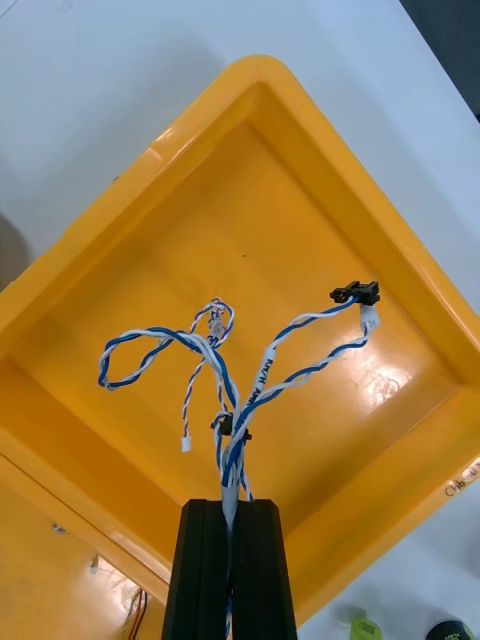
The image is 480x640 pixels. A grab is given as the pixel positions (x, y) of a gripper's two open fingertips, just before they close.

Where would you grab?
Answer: [[166, 352], [171, 314]]

